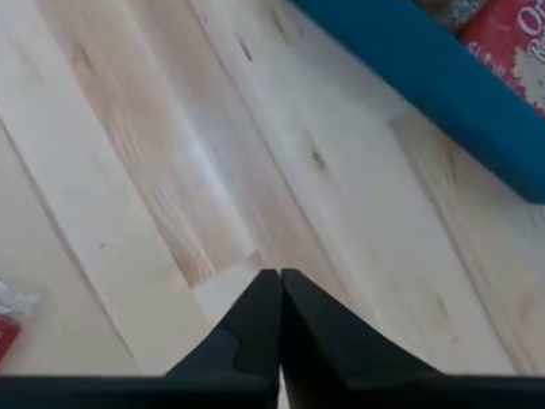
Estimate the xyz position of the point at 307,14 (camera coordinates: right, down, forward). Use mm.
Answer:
(21, -117, 272)

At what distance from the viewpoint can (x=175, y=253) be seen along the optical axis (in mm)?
234

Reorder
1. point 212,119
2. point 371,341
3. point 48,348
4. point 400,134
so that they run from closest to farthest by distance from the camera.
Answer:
point 371,341, point 48,348, point 212,119, point 400,134

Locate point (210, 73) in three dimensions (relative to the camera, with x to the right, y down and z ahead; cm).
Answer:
(-3.7, -7.6, 25.1)

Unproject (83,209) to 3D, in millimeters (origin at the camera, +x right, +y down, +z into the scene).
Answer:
(-101, 2, 223)

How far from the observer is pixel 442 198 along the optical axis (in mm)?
288

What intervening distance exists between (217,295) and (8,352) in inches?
4.31

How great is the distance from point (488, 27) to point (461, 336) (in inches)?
7.37

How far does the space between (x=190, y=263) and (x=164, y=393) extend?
20.9cm

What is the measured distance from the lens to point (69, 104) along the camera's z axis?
226 millimetres

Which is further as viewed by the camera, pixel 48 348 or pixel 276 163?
pixel 276 163

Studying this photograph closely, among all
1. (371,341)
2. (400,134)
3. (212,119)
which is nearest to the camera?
(371,341)

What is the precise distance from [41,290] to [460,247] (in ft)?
0.823

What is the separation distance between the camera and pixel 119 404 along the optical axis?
0.031 m

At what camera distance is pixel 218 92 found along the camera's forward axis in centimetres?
25.1

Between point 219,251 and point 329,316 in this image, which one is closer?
point 329,316

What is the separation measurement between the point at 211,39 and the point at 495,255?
0.226 metres

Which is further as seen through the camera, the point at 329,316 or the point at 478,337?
the point at 478,337

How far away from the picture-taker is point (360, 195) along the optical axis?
0.889 ft

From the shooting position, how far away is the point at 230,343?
2.60 inches

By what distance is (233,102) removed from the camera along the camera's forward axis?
253 millimetres

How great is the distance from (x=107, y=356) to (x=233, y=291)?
7.5 centimetres

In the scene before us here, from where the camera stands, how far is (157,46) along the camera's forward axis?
243 millimetres
